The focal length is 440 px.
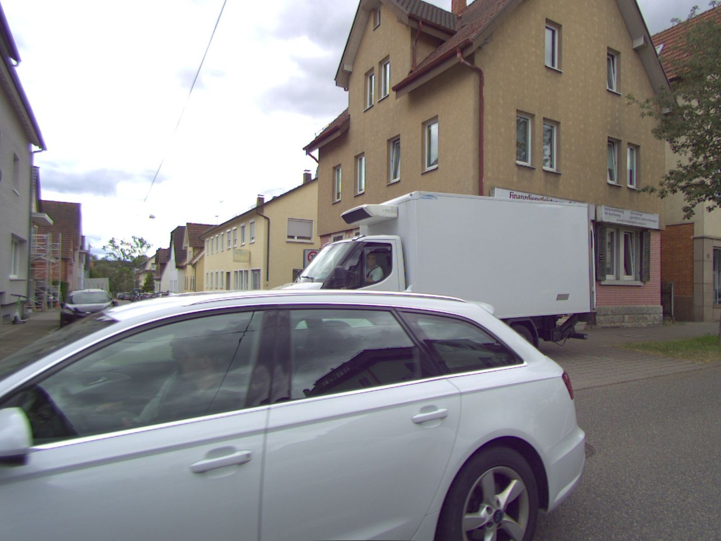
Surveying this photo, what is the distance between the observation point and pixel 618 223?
15.2m

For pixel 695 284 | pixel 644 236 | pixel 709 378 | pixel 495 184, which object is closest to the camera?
pixel 709 378

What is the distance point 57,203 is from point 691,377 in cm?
7560

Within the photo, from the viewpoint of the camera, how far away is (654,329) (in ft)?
45.3

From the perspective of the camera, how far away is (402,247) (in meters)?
7.52

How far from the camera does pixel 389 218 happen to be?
26.1 feet

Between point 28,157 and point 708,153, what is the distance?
2751cm

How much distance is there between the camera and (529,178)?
42.2 feet

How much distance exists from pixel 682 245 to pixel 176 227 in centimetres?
6153

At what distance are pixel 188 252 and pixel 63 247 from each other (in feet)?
40.7

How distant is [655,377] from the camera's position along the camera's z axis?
724cm

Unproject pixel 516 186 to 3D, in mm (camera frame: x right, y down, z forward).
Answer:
(4460, -2311, 12612)

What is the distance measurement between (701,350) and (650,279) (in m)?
7.25

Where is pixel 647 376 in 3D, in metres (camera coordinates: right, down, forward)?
(4.81, 1.71, 7.35)

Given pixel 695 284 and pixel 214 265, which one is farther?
pixel 214 265

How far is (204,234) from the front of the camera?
4395 centimetres

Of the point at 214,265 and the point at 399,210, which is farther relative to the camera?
the point at 214,265

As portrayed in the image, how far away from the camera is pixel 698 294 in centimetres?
1793

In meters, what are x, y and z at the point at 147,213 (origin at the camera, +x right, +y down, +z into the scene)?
(-14.31, -3.68, 30.13)

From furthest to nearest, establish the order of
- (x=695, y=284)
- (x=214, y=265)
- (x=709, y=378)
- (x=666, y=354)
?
(x=214, y=265) > (x=695, y=284) > (x=666, y=354) > (x=709, y=378)

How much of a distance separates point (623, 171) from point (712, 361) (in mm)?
8571

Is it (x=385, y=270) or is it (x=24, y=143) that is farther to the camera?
(x=24, y=143)

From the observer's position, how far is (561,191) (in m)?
13.5
